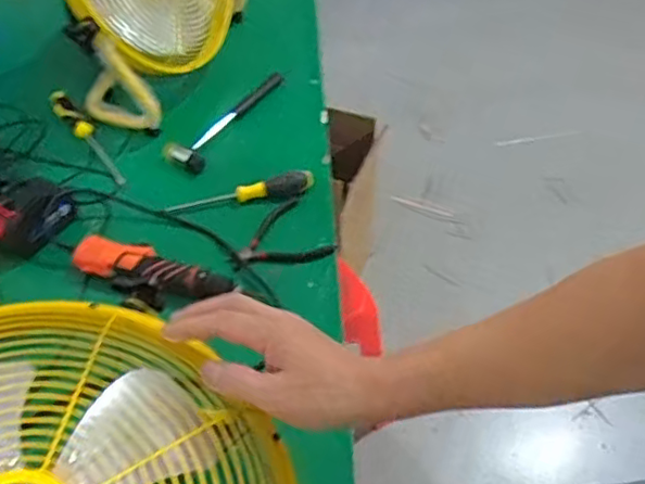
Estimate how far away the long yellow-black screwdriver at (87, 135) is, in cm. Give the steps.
Edge pixels: (49, 95), (125, 180)
Real size across the line of sight ≈ 18.6 cm
Apparent size = √((125 − 49)² + (180 − 95)²) = 114 px
Focal length ≈ 650 px
Depth = focal length × real size / apparent size = 650 × 18.6 / 114 = 106.1 cm
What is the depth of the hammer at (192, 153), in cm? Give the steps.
Edge pixels: (164, 156), (283, 77)
Real size across the line of sight ≈ 24.0 cm
Apparent size = √((283 − 164)² + (156 − 77)²) = 143 px
Depth = focal length × real size / apparent size = 650 × 24.0 / 143 = 109.1 cm
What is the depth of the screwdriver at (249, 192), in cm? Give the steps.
Edge pixels: (166, 211), (313, 175)
Real size across the line of sight ≈ 22.7 cm
Apparent size = √((313 − 166)² + (211 − 175)²) = 151 px
Depth = focal length × real size / apparent size = 650 × 22.7 / 151 = 97.7 cm
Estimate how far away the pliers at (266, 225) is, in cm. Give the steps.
Edge pixels: (239, 251), (336, 250)
Real size across the line of sight ≈ 13.8 cm
Apparent size = √((336 − 239)² + (251 − 250)²) = 97 px
Depth = focal length × real size / apparent size = 650 × 13.8 / 97 = 92.5 cm
